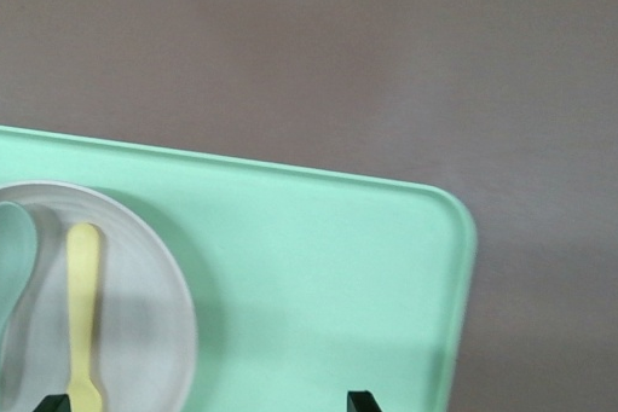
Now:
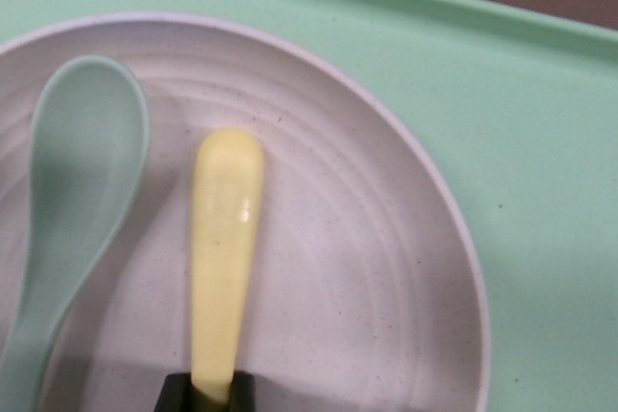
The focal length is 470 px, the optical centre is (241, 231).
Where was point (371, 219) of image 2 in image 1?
[154, 261]
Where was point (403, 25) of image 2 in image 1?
[162, 162]
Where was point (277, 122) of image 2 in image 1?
[103, 217]
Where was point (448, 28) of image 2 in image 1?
[184, 161]
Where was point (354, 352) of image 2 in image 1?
[154, 328]
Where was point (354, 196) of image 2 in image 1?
[145, 250]
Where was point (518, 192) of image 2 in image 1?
[228, 241]
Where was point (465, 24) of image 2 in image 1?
[190, 160]
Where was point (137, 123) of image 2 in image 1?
[30, 229]
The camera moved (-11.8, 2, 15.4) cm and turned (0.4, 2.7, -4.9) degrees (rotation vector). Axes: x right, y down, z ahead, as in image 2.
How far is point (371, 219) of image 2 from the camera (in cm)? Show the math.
In image 1: (154, 261)
Lens distortion: small
Corrected for the turn = (154, 261) rotated by (-0.4, -2.7, 4.9) degrees = (128, 256)
Disparity in x = 128 - 371 = -243 px
Pixels from centre = 128 - 241 = -113 px
Depth = (focal length · move right - pixels from centre · move ahead) / disparity = (470 · (-11.8) - (-113) · 15.4) / (-243) = (-5546 - (-1740.2)) / (-243) = -3805.8 / (-243) = 15.7 cm
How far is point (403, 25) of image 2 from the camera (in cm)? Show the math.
In image 1: (162, 162)
Lens distortion: small
Corrected for the turn = (162, 162) rotated by (-0.4, -2.7, 4.9) degrees = (145, 157)
Disparity in x = 145 - 403 = -258 px
Pixels from centre = 145 - 241 = -96 px
Depth = (focal length · move right - pixels from centre · move ahead) / disparity = (470 · (-11.8) - (-96) · 15.4) / (-258) = (-5546 - (-1478.4)) / (-258) = -4067.6 / (-258) = 15.8 cm
